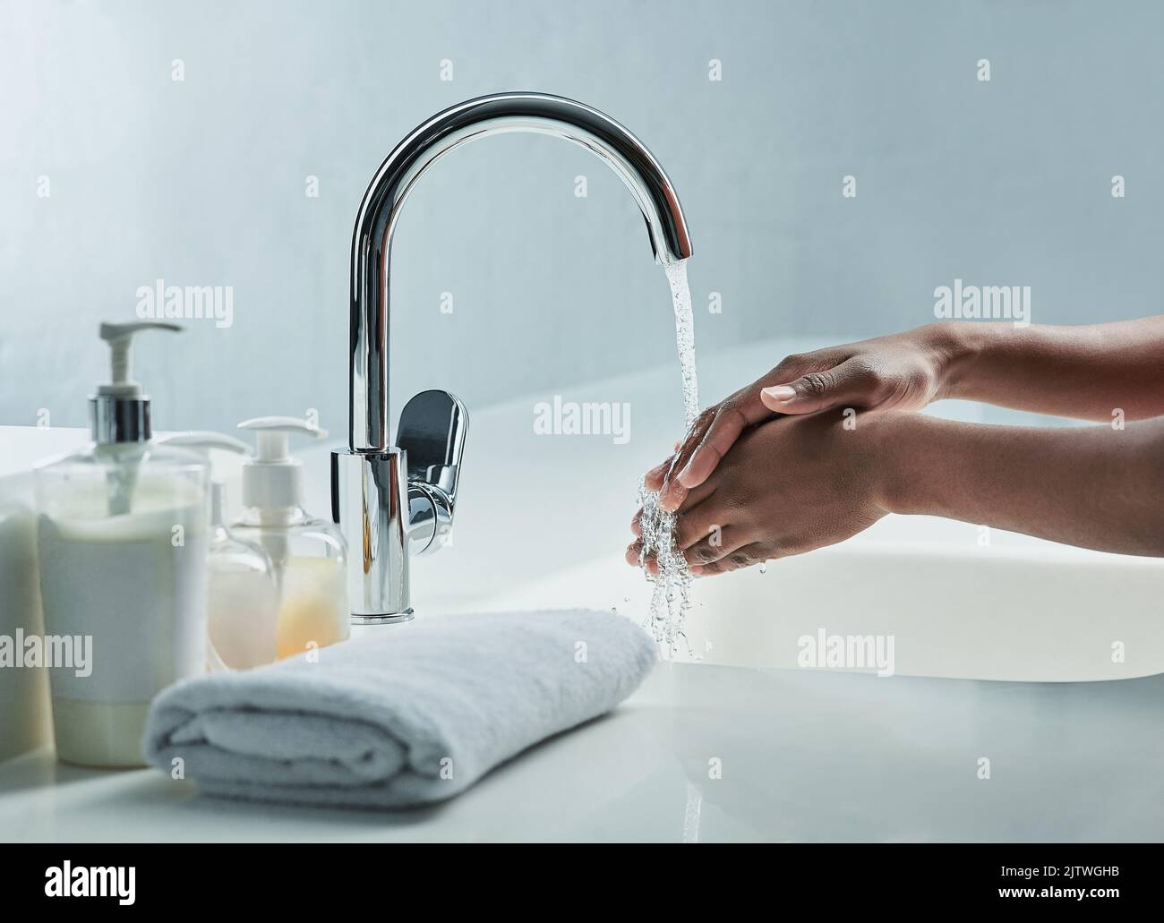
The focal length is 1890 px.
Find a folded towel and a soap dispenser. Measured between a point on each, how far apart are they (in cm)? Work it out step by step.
Folded towel: at (397, 708), depth ≈ 72.8 cm
Soap dispenser: at (119, 567), depth ≈ 75.6 cm
Gap in the image plane ≈ 12.5 cm
Depth gap = 75.6 − 72.8 = 2.8 cm
Total distance = √(gap in the image plane² + depth gap²) = √(12.5² + 2.8²) = 12.8 cm
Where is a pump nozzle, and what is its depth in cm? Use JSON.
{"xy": [121, 390], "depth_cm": 76.6}
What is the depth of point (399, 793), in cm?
73.5
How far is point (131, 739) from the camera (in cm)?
78.0
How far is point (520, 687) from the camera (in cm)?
79.2
